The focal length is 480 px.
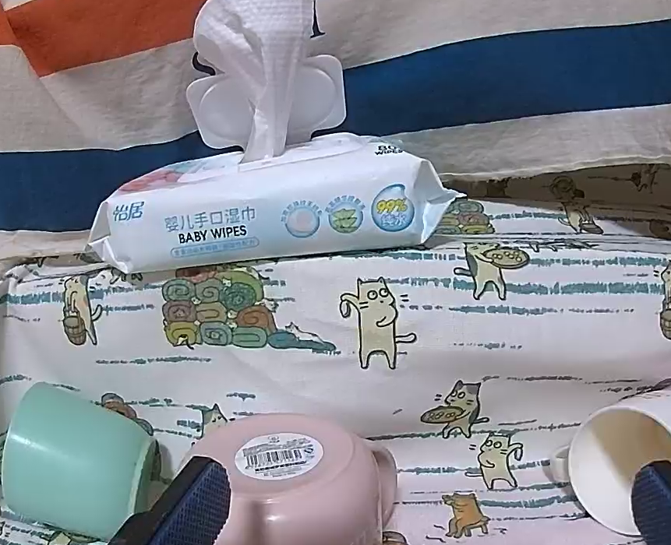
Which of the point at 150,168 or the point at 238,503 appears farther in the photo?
the point at 150,168

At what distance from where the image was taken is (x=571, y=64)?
0.945 ft

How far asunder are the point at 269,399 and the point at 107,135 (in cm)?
23.7

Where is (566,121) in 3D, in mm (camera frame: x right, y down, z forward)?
(162, -115, 308)

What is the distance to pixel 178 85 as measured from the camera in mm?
327

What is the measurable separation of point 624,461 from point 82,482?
1.055 feet

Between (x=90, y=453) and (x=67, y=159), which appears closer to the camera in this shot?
(x=90, y=453)

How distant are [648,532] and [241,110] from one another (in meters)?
0.312

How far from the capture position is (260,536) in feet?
0.468

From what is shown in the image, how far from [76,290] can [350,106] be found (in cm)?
23.0

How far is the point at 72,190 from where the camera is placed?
0.324 metres

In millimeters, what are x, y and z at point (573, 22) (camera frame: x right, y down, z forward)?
(157, -184, 277)

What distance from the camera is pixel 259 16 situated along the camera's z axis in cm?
25.0

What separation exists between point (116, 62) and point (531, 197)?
0.367 meters

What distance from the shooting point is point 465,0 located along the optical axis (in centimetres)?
29.2

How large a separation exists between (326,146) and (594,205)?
0.249 metres

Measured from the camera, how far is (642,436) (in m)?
0.212

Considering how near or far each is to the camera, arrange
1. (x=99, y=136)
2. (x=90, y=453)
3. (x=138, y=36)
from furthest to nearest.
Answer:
(x=99, y=136) → (x=138, y=36) → (x=90, y=453)

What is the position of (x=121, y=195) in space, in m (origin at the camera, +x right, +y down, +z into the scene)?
(-0.129, -0.048, 0.264)

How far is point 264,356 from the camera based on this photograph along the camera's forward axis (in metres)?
0.283

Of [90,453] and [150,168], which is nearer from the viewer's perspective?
[90,453]

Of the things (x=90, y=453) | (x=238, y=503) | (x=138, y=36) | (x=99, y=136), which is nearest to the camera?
(x=238, y=503)

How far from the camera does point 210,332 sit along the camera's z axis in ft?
0.943
